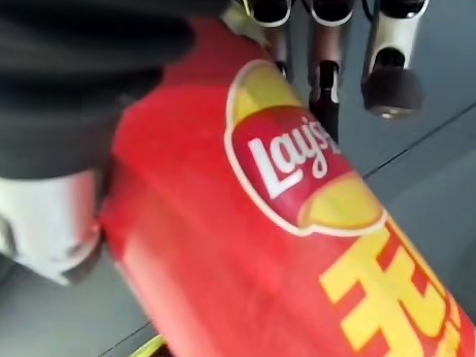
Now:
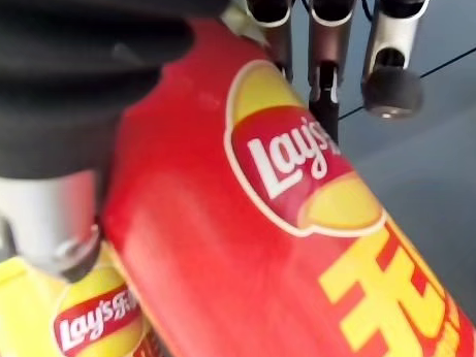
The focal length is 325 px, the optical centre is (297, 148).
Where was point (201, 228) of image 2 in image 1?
moved
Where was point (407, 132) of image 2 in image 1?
[442, 166]
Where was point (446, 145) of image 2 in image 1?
out of view
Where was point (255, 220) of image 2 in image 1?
moved
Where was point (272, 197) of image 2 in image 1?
moved
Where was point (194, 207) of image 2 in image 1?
moved
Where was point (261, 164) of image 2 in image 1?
moved
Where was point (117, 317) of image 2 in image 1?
hidden
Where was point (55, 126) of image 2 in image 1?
on the gripper
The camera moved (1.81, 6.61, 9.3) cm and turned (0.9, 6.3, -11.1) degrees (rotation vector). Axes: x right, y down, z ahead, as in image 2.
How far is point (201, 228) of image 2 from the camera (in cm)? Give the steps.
Match in image 1: it moved, so can't triangulate
Depth by eye ≈ 7.1 cm
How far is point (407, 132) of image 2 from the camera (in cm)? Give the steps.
Match in image 1: (442, 166)
Lens distortion: small
Corrected for the turn = (442, 166) rotated by (-0.9, -6.3, 11.1) degrees = (395, 193)
Disparity in y = 193 - 132 = 61 px
Pixels from centre = 193 - 148 = 45 px
Depth = (focal length * move down - pixels from centre * move ahead) / disparity = (325 * 6.61 - 45 * 9.3) / 61 = (2148.25 - 418.5) / 61 = 1729.75 / 61 = 28.4 cm
